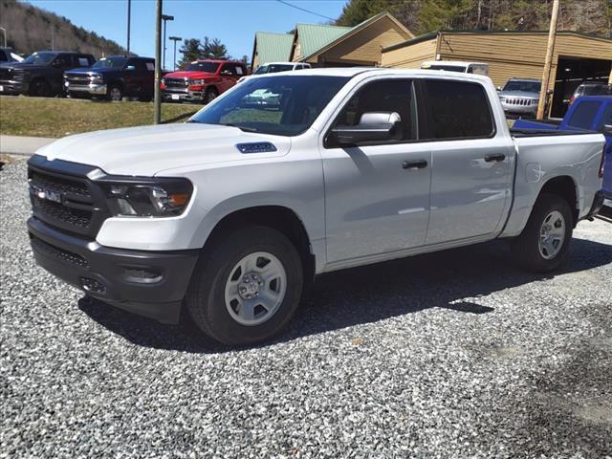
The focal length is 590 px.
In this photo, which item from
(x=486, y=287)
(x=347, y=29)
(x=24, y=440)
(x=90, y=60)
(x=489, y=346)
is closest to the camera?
(x=24, y=440)

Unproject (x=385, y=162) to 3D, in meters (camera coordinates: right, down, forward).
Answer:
(0.59, -0.50, 4.35)

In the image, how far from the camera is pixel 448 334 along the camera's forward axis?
4.34 m

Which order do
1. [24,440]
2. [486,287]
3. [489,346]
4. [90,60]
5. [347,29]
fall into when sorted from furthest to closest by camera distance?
[347,29] > [90,60] > [486,287] > [489,346] > [24,440]

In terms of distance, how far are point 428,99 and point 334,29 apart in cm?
4346

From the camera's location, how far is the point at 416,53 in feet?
111

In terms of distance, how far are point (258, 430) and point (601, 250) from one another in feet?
19.6

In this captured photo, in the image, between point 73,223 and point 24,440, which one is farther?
point 73,223

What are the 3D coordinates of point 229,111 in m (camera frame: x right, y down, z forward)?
(-0.62, -0.97, 4.80)

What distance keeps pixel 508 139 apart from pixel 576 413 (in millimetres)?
2725

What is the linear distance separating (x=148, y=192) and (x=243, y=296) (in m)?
0.95

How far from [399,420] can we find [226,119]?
2725 mm

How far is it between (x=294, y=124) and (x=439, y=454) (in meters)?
2.41

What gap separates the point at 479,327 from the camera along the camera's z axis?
450 centimetres

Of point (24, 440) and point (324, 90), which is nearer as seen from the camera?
point (24, 440)

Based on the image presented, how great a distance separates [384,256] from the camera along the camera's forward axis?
4566 mm

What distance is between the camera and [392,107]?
4.59 metres

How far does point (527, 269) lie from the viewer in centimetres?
597

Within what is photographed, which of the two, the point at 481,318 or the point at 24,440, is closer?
the point at 24,440

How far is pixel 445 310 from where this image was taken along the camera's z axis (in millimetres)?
4832

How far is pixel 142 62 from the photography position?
2217 centimetres

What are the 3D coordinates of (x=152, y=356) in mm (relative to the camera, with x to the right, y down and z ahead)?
(-988, 816, 3771)

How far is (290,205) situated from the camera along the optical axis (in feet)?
12.7
